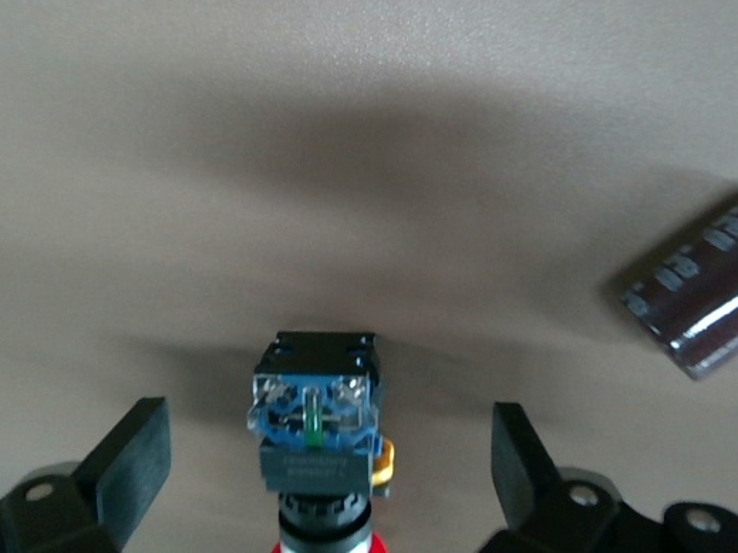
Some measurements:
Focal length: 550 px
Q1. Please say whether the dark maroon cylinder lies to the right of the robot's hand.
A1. yes

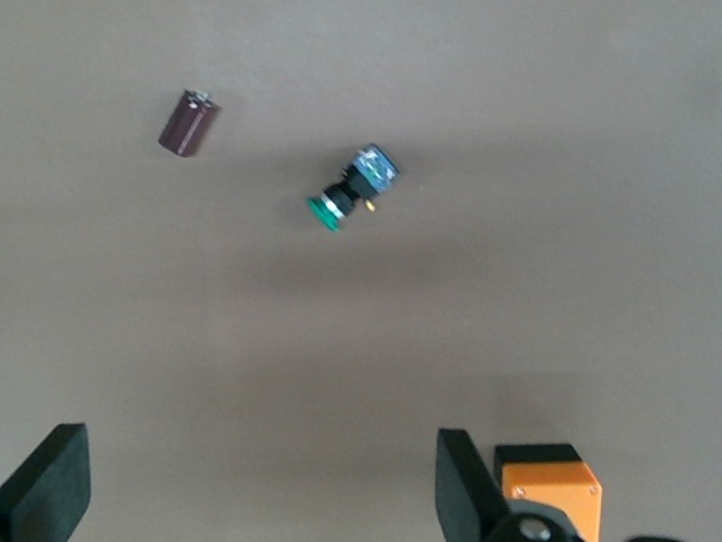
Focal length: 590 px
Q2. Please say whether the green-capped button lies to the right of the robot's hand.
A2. yes

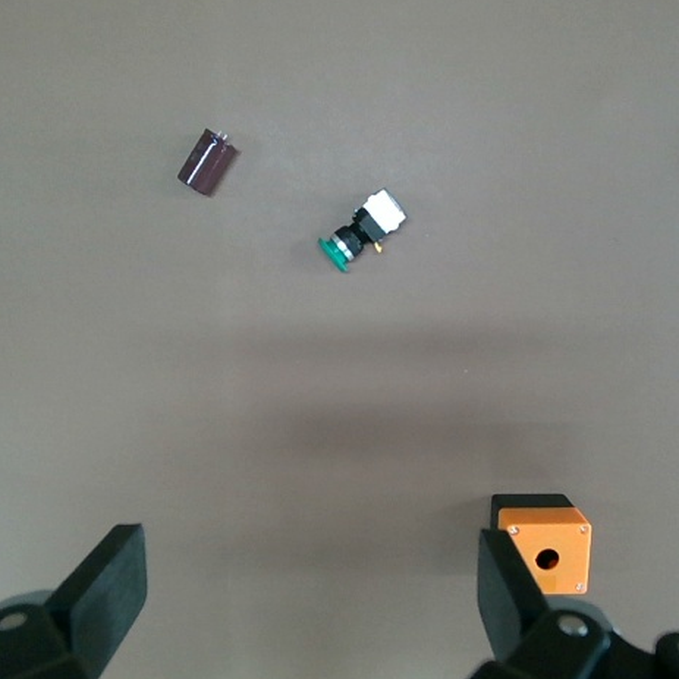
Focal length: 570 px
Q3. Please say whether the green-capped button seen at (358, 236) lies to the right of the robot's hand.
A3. yes

